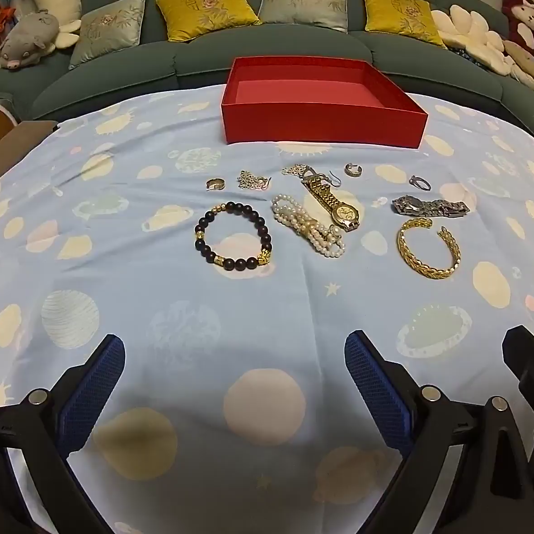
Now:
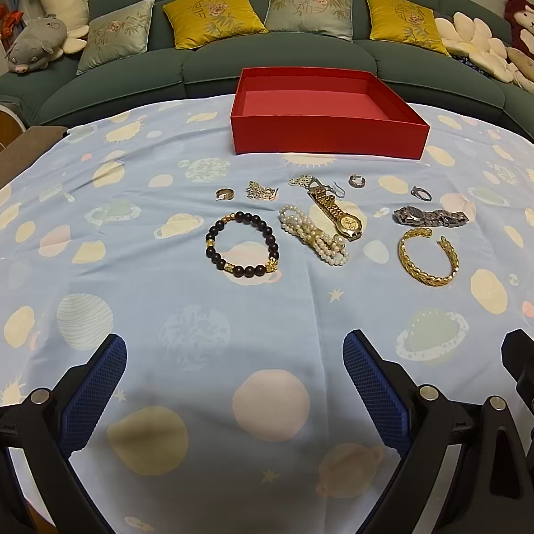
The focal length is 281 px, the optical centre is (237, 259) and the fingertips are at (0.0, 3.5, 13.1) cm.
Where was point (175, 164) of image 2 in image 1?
[165, 155]
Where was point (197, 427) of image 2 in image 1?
[186, 430]
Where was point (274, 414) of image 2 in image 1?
[267, 417]
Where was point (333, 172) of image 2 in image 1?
[328, 160]
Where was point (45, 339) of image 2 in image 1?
[30, 338]
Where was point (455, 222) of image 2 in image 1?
[455, 212]
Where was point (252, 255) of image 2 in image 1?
[243, 246]
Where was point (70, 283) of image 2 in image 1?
[55, 280]
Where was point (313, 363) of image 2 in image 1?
[309, 362]
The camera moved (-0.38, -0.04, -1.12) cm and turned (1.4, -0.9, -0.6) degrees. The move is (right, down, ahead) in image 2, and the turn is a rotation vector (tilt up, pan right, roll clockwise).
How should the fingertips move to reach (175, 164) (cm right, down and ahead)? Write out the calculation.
Same point in image 1: (165, 155)
Lens distortion: small
With the camera's turn undone = (165, 155) rotated by (-1.4, 0.9, 0.6) degrees = (171, 162)
Parallax in x = 171 - 175 = -4 px, too small to triangulate
Depth: about 32.2 cm
Right of the camera: about -7.4 cm
Down from the camera: about -11.6 cm
Offset = (right, down, depth) - fingertips = (-7.4, -11.6, 32.2) - (0.0, 3.5, 13.1) = (-7.4, -15.1, 19.1) cm
Between the fingers? no
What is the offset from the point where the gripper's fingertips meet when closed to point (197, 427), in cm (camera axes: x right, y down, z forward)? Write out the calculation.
Same point in image 1: (186, 430)
Lens distortion: too large to triangulate
Depth: about 14.6 cm
Right of the camera: about -2.4 cm
Down from the camera: about 10.1 cm
Offset = (right, down, depth) - fingertips = (-2.4, 10.1, 14.6) - (0.0, 3.5, 13.1) = (-2.4, 6.6, 1.5) cm
Between the fingers? no
